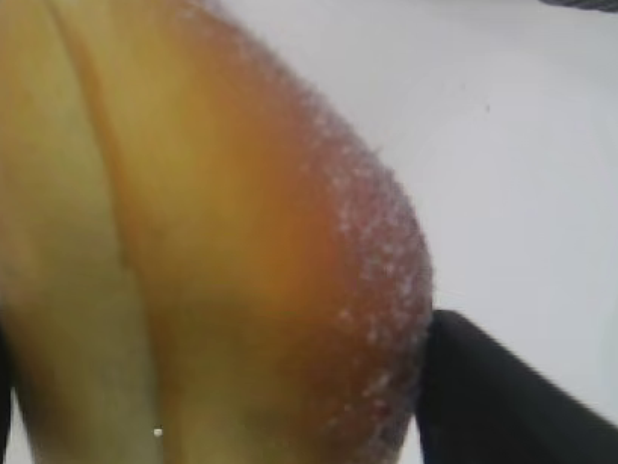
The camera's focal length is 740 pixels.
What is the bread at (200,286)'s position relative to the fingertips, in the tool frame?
0.002 m to the left, 0.030 m up and 0.026 m back
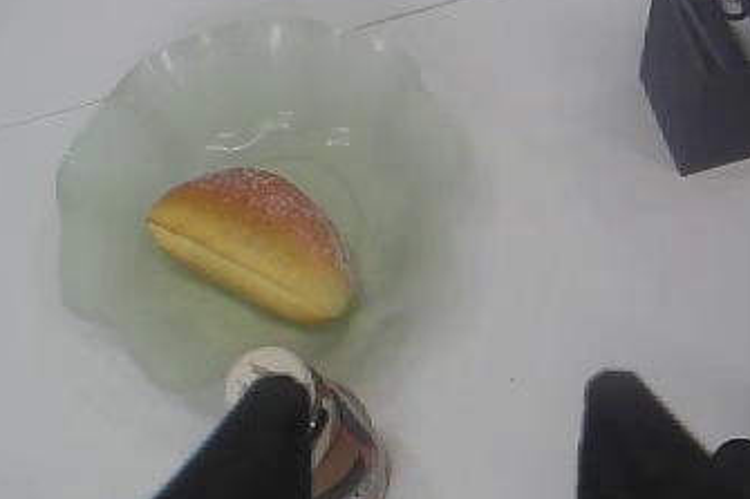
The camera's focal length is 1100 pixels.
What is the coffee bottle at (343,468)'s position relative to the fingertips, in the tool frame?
0.037 m to the left, 0.212 m down and 0.283 m forward
